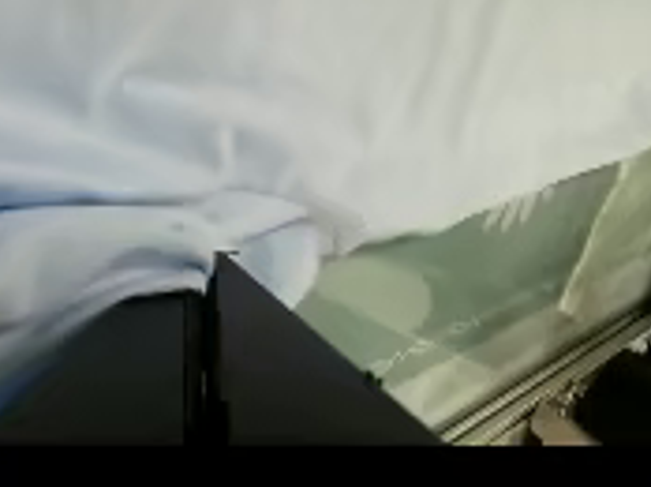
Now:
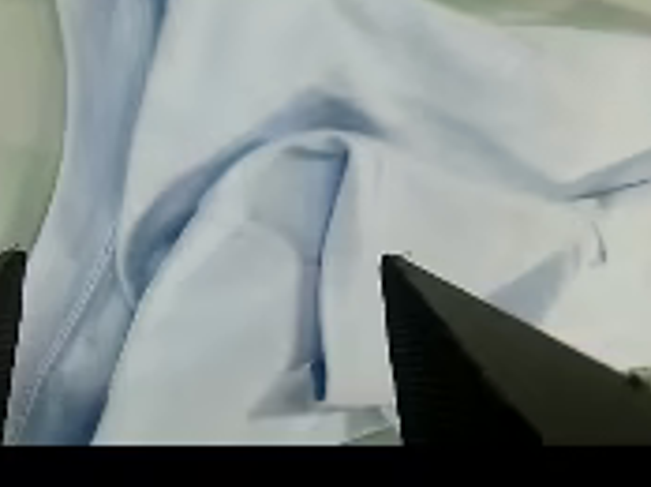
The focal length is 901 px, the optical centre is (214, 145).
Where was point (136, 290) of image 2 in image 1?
out of view
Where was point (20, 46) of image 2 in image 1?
out of view
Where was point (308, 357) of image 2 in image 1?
out of view
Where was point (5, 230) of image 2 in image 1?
out of view
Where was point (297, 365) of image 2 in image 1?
out of view
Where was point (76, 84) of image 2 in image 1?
out of view
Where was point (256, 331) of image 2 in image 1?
out of view
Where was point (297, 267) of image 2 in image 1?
out of view
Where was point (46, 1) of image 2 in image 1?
out of view
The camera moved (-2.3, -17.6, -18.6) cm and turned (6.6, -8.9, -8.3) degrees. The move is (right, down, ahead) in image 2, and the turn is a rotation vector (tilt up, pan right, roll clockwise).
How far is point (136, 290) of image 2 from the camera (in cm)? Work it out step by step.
Same point in image 1: out of view, so can't triangulate
Estimated depth: about 28.6 cm
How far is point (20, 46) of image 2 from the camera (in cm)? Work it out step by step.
Same point in image 1: out of view, so can't triangulate
Estimated depth: about 23.3 cm
